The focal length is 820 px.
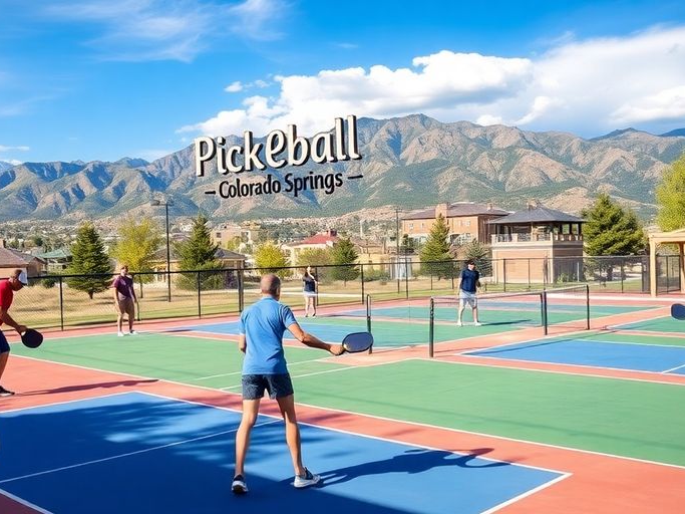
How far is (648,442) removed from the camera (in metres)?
9.80

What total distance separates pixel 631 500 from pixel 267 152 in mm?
27721

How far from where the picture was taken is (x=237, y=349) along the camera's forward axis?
62.9 feet

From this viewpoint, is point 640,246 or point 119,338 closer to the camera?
point 119,338

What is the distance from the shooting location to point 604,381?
1421 centimetres

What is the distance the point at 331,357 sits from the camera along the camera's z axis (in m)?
17.5

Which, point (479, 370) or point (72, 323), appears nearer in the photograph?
point (479, 370)

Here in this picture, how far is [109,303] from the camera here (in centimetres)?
4526

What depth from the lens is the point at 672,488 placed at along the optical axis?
26.1 feet

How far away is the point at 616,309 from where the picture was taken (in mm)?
32065

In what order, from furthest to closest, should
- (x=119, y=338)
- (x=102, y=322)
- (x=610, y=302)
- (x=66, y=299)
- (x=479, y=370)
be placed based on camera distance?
(x=66, y=299) > (x=610, y=302) > (x=102, y=322) > (x=119, y=338) > (x=479, y=370)

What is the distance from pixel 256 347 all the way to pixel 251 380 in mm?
307

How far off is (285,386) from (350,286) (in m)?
53.2

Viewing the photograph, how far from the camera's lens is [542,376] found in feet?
48.6

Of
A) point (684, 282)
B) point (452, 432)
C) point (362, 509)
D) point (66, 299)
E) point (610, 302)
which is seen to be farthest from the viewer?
point (66, 299)

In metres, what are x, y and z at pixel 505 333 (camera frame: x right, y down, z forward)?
(4.37, 2.06, 22.39)

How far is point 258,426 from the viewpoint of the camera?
1062 cm

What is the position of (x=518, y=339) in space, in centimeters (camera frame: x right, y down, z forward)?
(437, 207, 2087)

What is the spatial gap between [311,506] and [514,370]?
9.10 metres

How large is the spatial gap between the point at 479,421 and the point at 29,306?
4154cm

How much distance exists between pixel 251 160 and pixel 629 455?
26.9m

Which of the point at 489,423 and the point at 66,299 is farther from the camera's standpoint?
the point at 66,299

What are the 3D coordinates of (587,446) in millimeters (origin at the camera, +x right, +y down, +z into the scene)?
(2785, 2162, 9603)
